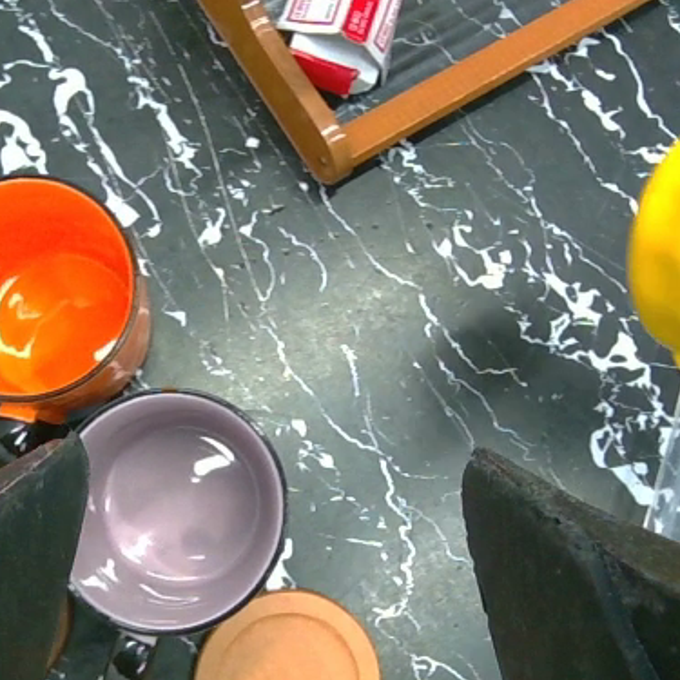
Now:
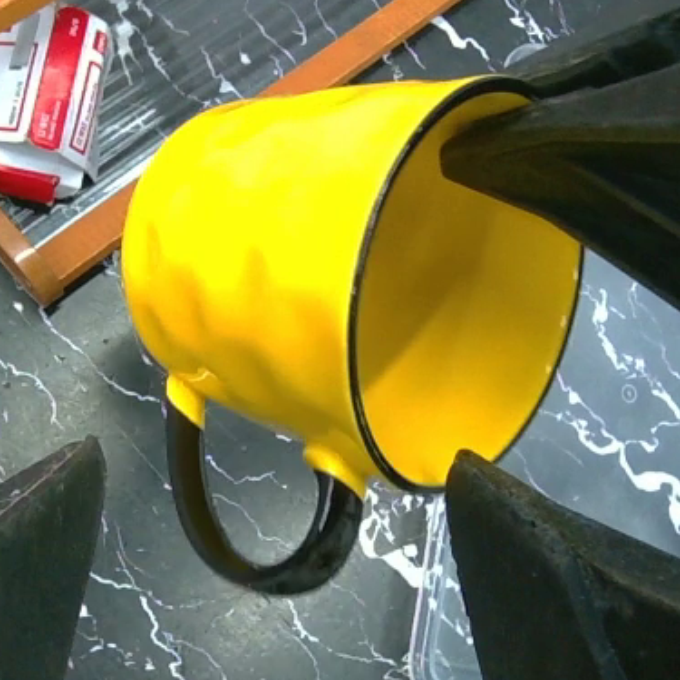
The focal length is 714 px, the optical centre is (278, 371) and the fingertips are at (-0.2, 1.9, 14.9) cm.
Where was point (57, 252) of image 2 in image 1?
[354, 134]
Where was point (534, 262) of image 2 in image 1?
out of view
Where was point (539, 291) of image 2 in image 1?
out of view
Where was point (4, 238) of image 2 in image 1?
[318, 114]
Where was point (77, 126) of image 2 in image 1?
[382, 25]
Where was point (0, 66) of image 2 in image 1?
out of view
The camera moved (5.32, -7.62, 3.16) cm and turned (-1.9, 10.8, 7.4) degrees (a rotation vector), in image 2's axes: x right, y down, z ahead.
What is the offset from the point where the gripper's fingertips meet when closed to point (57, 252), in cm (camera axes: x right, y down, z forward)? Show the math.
Match in image 1: (354, 134)
Lens distortion: small
With the camera's turn undone = (354, 134) rotated by (1.9, -10.8, -7.4) degrees = (186, 108)
Disparity in y = 108 - 252 = -144 px
Pixels from centre = 108 - 371 = -263 px
Depth = (focal length * move down - pixels from centre * move ahead) / disparity = (714 * (-7.62) - (-263) * 3.16) / (-144) = (-5440.68 - (-831.08)) / (-144) = -4609.6 / (-144) = 32.0 cm
Right of the camera = (x - centre x) * depth / focal length = (57 - 278) * 32.0 / 714 = -9.9 cm
Down from the camera = (y - centre y) * depth / focal length = (252 - 371) * 32.0 / 714 = -5.3 cm
From the fingertips = (right, down, depth) - fingertips = (-9.9, -5.3, 32.0) - (-0.2, 1.9, 14.9) = (-9.7, -7.2, 17.1) cm
Between the fingers? no
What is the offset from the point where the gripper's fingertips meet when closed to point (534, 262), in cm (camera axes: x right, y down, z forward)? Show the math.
Match in image 1: out of view, so can't triangulate
Estimated depth ≈ 17.9 cm
Right of the camera = (x - centre x) * depth / focal length = (534 - 278) * 17.9 / 714 = 6.4 cm
Down from the camera = (y - centre y) * depth / focal length = (262 - 371) * 17.9 / 714 = -2.7 cm
From the fingertips = (right, down, depth) - fingertips = (6.4, -2.7, 17.9) - (-0.2, 1.9, 14.9) = (6.6, -4.6, 3.0) cm
Between the fingers? no
